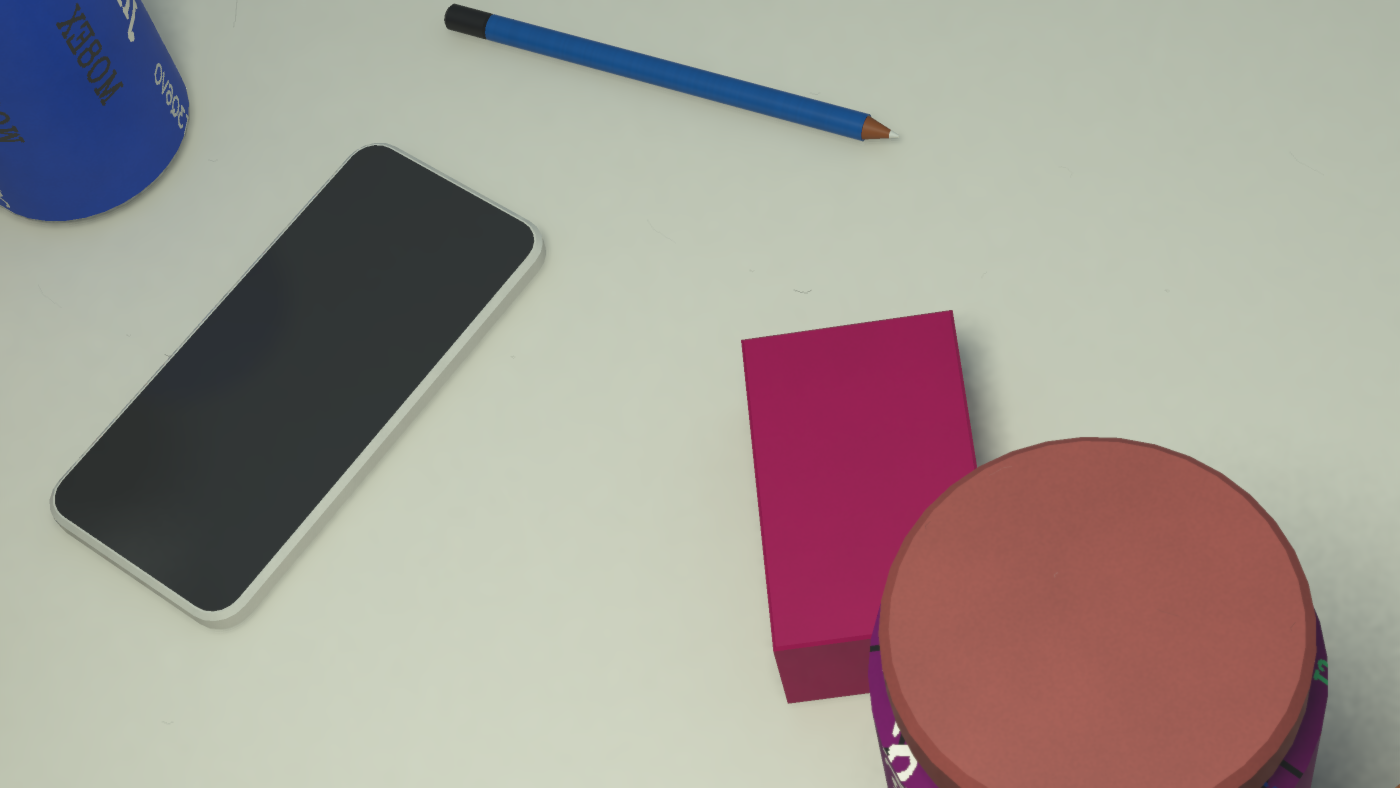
The estimated depth of the pen at (666, 74) from the camera is twenty-eight inches.
The box at (847, 478) has a depth from the camera of twenty-four inches.
The phone at (297, 383) appears at a camera distance of twenty-seven inches.
The point at (907, 494) sits twenty-four inches from the camera.
The point at (583, 253) has a depth from the camera of twenty-seven inches.
As the crow flies, the box at (847, 478) to the pen at (666, 74) is six inches.
